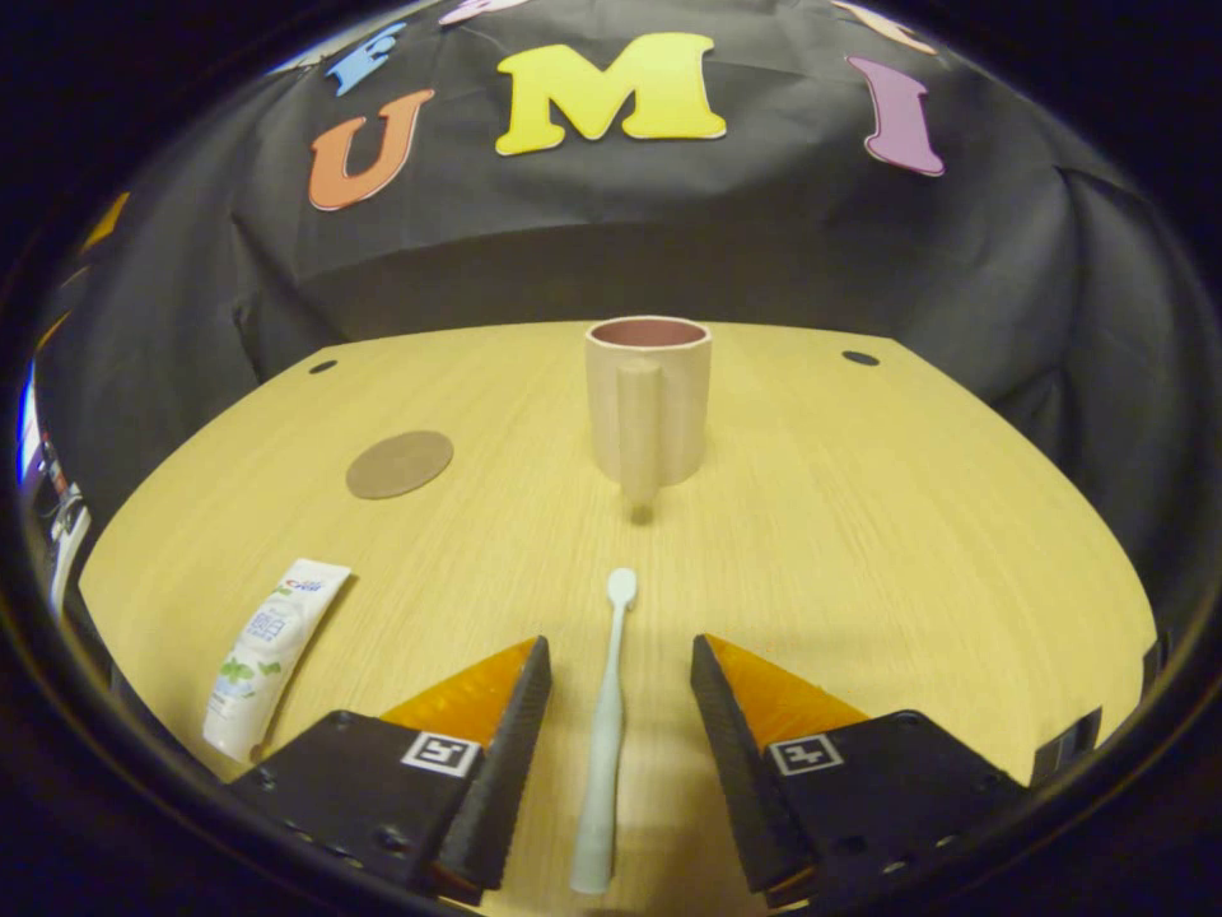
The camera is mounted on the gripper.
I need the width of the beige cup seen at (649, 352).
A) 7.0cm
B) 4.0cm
A)
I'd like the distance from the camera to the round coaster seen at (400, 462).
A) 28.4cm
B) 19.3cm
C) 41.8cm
A)
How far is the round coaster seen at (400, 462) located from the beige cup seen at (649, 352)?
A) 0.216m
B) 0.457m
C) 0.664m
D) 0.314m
A)
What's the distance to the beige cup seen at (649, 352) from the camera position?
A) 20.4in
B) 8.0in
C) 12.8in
B)
